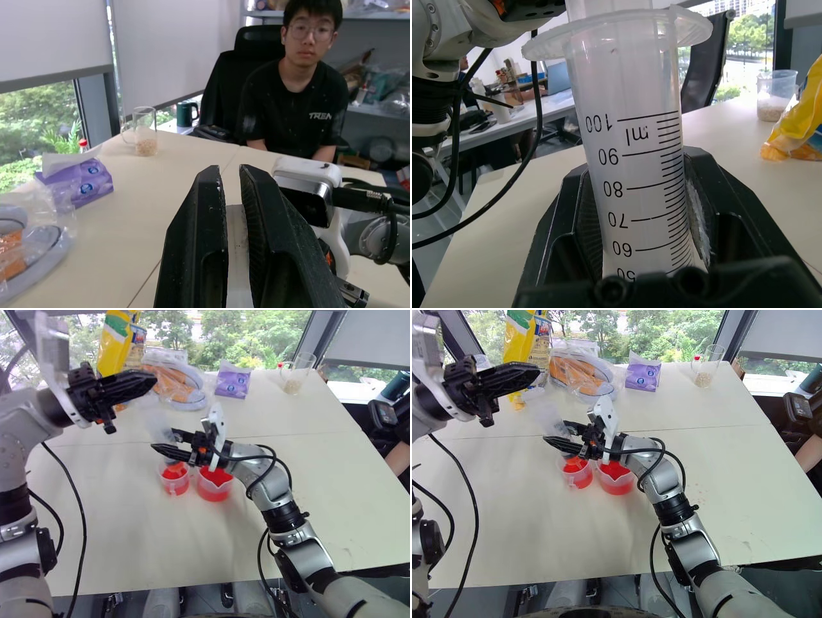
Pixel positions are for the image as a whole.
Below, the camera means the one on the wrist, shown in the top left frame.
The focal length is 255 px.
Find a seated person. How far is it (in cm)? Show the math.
Location: (302, 102)
Endpoints: (259, 67), (346, 83)
Span in pixels = sqrt((346 - 259)**2 + (83 - 67)**2) = 88 px
True span ~ 33.3 cm
Depth = focal length * true span / span in pixels = 255 * 33.3 / 88 = 96.5 cm
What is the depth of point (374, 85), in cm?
139.6
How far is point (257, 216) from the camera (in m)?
0.068
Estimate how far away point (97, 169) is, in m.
0.503
